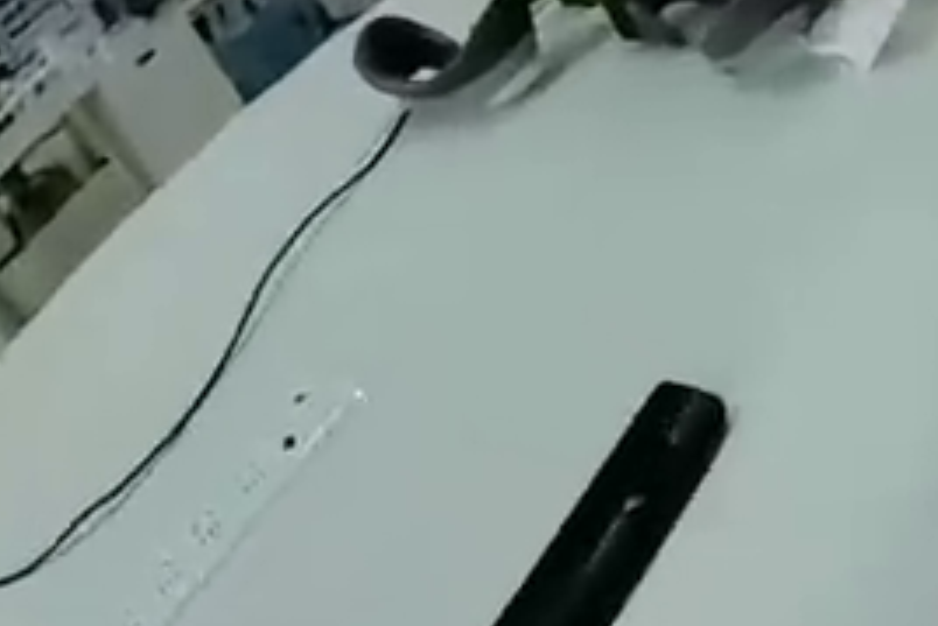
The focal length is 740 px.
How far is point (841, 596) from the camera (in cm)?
23.9
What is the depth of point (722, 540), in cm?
27.5
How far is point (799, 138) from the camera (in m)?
0.424
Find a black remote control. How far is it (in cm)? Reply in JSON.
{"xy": [631, 505], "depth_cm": 28.9}
